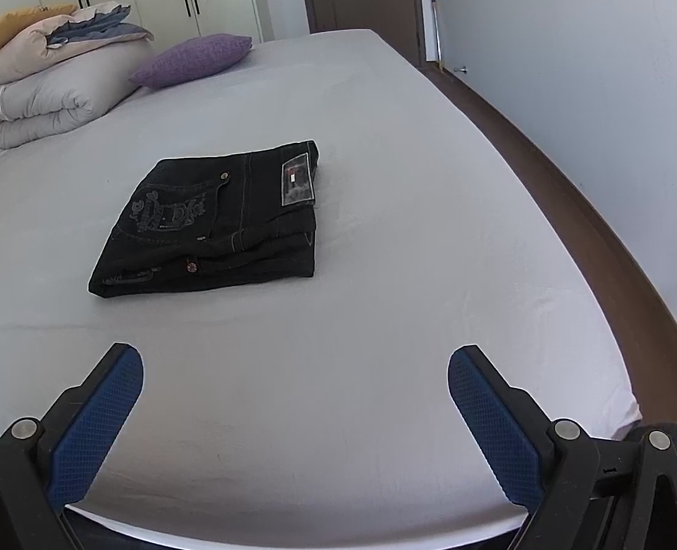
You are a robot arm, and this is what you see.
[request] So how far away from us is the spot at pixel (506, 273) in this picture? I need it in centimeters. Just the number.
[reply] 35.6
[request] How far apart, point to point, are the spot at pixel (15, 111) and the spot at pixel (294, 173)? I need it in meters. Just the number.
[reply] 1.071
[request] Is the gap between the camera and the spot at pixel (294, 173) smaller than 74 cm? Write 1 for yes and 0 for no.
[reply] 1
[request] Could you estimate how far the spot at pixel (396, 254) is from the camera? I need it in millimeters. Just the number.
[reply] 386
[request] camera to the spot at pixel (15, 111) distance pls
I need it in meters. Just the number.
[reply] 0.799
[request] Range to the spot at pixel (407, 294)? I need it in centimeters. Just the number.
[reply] 34.7
